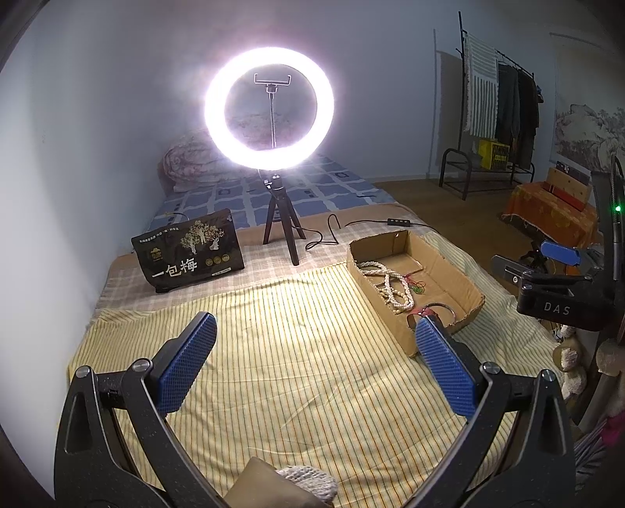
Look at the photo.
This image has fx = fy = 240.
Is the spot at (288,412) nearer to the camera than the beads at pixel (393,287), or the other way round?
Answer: It's the spot at (288,412).
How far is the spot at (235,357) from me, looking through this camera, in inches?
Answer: Approximately 13.7 in.
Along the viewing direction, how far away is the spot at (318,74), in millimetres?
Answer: 392 mm, roughly.
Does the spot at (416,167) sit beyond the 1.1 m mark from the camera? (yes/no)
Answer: yes
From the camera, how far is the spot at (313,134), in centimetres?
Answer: About 46.5 cm from the camera.
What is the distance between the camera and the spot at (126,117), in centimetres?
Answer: Its depth is about 64.2 cm.
